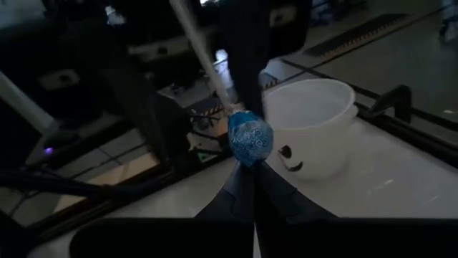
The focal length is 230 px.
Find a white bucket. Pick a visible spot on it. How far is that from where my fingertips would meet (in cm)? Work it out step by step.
Where the fingertips would meet: pixel (254, 169), depth ≈ 10.9 cm
White bucket: pixel (310, 110), depth ≈ 42.6 cm
Forward = object depth - fingertip depth = 42.6 - 10.9 = 31.7 cm
Right of the fingertips ≈ 13.5 cm
Down from the fingertips ≈ -5.5 cm
Straight-line distance = √(forward² + right² + down²) = √(31.7² + 13.5² + (-5.5)²) = 34.9 cm
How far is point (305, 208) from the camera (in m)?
0.063
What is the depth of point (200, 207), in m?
0.416
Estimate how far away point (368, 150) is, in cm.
38.8
